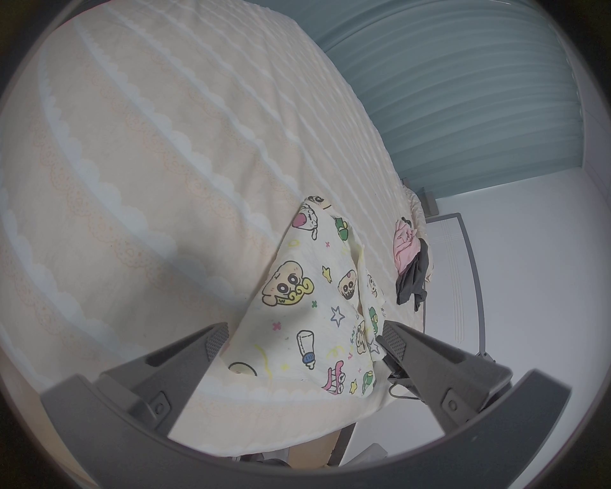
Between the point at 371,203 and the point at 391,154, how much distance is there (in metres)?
1.214

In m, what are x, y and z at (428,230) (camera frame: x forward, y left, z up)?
(1.328, -1.165, 0.134)

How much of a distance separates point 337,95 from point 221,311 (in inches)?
28.90

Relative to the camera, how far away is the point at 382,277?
16.16 inches

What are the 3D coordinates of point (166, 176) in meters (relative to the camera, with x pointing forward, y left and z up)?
(0.101, 0.109, 0.054)

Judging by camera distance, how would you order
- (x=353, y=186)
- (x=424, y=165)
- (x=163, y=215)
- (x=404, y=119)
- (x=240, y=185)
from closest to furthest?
(x=163, y=215) → (x=240, y=185) → (x=353, y=186) → (x=404, y=119) → (x=424, y=165)

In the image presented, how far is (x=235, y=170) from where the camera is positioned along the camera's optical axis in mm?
151

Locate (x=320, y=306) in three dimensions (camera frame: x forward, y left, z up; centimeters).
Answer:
(15.6, -1.6, -6.1)

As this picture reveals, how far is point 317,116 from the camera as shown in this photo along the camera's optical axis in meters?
0.309

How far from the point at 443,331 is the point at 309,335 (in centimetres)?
126.9

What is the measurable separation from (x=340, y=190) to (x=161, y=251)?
0.297 meters

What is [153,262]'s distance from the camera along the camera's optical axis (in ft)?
0.292

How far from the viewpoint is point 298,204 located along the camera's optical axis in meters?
0.213

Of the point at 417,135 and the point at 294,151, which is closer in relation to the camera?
the point at 294,151

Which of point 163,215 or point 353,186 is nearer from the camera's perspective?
point 163,215

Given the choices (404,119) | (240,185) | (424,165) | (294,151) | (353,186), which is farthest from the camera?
(424,165)

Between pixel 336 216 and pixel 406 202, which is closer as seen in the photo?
pixel 336 216

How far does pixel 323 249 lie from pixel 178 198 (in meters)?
0.152

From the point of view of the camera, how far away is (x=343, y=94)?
548mm

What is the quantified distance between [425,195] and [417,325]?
4.332 feet

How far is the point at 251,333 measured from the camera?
117mm

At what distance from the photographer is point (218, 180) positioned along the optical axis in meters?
0.136

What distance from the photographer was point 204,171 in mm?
126
